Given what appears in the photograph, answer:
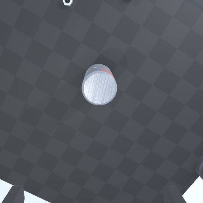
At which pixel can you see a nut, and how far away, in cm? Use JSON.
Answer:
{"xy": [68, 3], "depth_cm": 42.9}

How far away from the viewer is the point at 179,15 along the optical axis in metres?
0.452

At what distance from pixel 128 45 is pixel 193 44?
0.149 metres

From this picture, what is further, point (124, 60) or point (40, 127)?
point (40, 127)

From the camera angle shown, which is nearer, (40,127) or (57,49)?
(57,49)

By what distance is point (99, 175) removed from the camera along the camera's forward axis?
56.8 centimetres

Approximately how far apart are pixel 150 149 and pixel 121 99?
0.166 metres

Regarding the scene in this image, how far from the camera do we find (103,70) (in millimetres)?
369

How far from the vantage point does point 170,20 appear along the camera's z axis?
455 millimetres

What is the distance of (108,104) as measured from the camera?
508 mm

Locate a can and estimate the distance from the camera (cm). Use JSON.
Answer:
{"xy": [99, 85], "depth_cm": 36.8}

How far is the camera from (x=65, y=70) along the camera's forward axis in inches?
18.91

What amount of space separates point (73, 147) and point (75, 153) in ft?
0.070

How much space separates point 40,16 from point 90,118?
269 millimetres

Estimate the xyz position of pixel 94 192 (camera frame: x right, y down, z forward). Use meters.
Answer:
(-0.019, 0.266, 0.585)

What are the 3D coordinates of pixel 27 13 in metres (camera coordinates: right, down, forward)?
(-0.165, -0.197, 0.441)

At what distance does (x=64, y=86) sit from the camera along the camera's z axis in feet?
1.613

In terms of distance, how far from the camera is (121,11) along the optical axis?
1.462 ft
